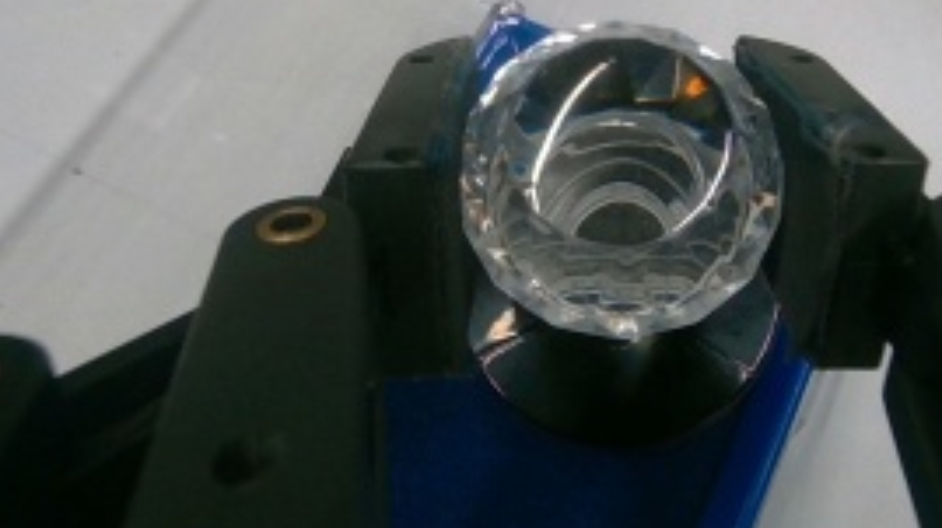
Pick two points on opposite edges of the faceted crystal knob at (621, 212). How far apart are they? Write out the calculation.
Physical size ~ 4.0 cm
Edges: (621, 26), (621, 337)
Apparent size = 337 - 26 = 311 px
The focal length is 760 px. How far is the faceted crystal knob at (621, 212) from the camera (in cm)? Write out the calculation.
Distance = focal length * physical size / apparent size = 760 * 4.0 / 311 = 9.8 cm
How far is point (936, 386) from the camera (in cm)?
7.3
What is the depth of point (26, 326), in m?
0.15
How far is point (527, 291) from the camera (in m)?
0.09
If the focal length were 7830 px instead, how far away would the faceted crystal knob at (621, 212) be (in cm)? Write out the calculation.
Distance = focal length * physical size / apparent size = 7830 * 4.0 / 311 = 100.7 cm
